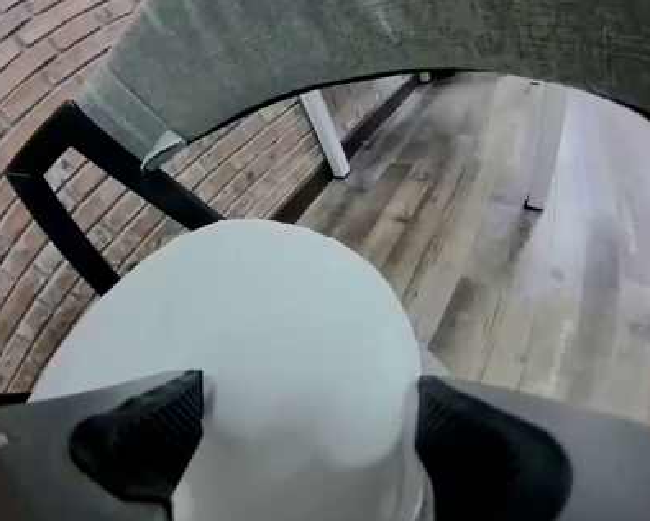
How far into the scene is the spot at pixel (447, 255), counting from the camera? Round it. -> 63cm
For this image, determine the depth of the spot at pixel (488, 81). Round it. -> 115cm
The spot at pixel (526, 339) vs the spot at pixel (166, 66): is the first one farther from the camera? -> Yep
Need depth of the spot at pixel (529, 248) from the camera. Round it. -> 56cm
Of the two, the spot at pixel (99, 199) and the spot at pixel (307, 48), which one is farther back? -> The spot at pixel (99, 199)
Can you estimate how far the spot at pixel (529, 248) is from the spot at pixel (526, 339)? Round it. -> 25cm
